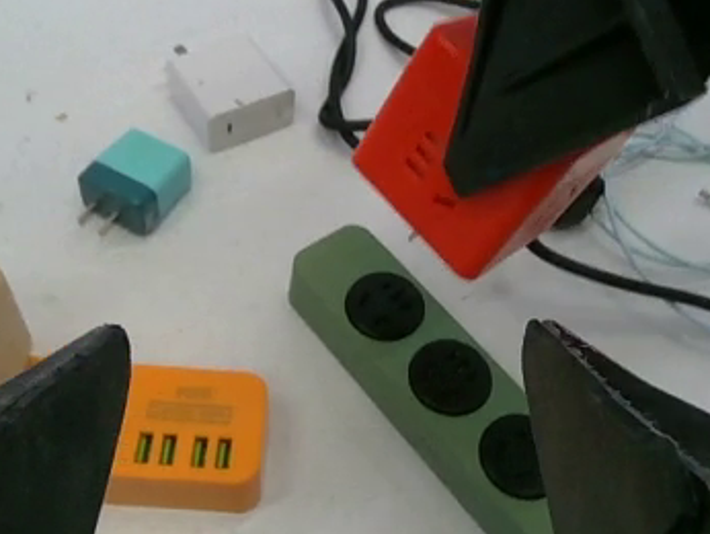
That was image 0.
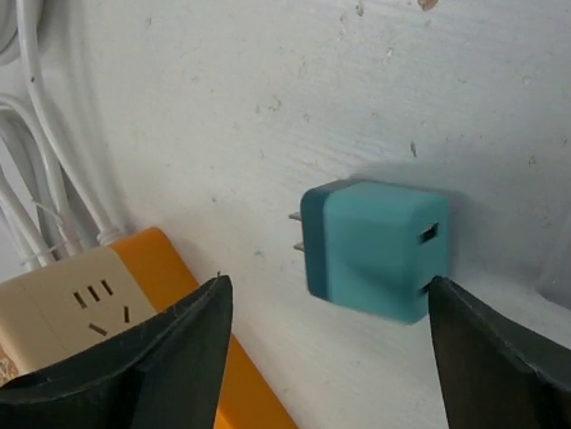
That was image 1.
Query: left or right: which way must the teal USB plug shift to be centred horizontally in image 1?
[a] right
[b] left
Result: b
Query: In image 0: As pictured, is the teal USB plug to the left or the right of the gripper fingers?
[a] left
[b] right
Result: a
